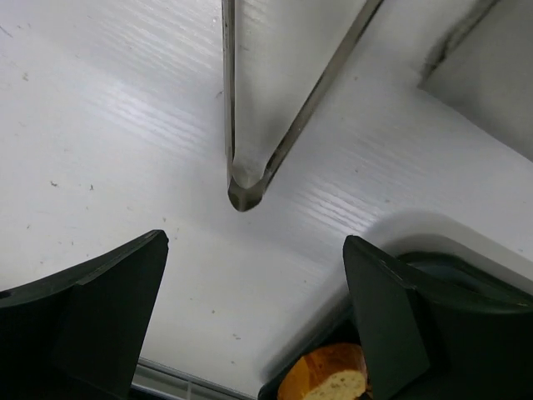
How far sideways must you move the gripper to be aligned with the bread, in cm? Right by 5.5cm
